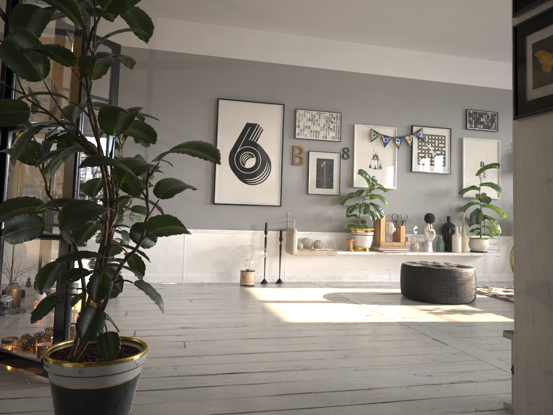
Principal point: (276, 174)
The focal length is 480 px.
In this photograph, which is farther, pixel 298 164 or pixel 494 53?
pixel 494 53

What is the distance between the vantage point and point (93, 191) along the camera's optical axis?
1.97 meters

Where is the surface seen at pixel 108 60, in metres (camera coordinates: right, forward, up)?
(-0.62, 1.75, 0.42)

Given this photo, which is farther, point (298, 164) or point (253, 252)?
point (298, 164)

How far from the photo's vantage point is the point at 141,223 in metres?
1.83

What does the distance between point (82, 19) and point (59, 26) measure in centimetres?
77

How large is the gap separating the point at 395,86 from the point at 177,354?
4.63 meters

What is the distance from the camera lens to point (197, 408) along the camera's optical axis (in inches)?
76.8

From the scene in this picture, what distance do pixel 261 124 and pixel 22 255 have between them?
3612mm

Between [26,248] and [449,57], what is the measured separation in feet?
18.9

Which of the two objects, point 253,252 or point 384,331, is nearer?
point 384,331

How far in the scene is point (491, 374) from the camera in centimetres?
250

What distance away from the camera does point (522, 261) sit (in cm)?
172

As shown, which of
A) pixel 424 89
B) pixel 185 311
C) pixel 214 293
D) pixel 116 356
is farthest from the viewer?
pixel 424 89

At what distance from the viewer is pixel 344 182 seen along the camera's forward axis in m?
5.93

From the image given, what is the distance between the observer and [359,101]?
6.06m

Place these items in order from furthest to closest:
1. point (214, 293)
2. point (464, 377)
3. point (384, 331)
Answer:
point (214, 293)
point (384, 331)
point (464, 377)

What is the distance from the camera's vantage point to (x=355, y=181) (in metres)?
5.94

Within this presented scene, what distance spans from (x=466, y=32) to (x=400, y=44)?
812 millimetres

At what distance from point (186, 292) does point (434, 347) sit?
2.53 metres

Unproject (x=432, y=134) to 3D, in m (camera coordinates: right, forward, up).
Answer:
(2.04, 6.26, 0.53)

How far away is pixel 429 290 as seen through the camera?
14.8 feet

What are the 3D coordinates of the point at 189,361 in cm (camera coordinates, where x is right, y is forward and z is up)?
(-47, 257, -100)
